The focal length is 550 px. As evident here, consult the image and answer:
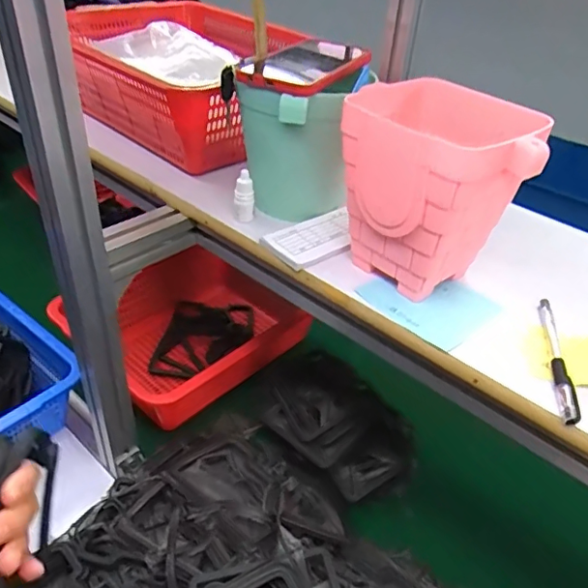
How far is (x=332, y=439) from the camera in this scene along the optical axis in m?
0.734

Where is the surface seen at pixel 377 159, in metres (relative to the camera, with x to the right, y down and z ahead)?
(0.068, -0.109, 0.445)

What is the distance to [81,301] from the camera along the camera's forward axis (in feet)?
2.093

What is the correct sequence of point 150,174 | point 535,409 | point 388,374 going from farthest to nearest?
point 388,374
point 150,174
point 535,409

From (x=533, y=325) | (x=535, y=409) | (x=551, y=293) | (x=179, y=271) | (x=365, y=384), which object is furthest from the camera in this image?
(x=179, y=271)

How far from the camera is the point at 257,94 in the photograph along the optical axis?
504 mm

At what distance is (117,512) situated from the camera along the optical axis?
0.639m

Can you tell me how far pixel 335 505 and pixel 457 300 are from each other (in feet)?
1.168

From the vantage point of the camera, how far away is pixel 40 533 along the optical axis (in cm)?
45.6

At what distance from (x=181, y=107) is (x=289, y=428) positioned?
0.448 metres

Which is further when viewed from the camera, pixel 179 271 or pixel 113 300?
pixel 179 271

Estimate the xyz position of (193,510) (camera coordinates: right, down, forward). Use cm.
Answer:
(-11.3, 24.4, 62.0)

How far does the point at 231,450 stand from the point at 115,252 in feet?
0.998

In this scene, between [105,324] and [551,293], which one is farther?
[105,324]

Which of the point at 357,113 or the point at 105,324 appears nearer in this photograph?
the point at 357,113

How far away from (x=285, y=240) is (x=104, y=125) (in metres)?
0.358

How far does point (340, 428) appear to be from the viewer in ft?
2.423

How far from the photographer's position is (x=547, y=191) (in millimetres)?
2436

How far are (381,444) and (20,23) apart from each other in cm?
63.2

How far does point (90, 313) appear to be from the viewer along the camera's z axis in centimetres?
64.8

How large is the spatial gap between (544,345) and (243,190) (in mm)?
323

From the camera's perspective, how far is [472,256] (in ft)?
1.688

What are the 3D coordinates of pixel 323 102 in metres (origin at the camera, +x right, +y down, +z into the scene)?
(0.028, -0.180, 0.516)
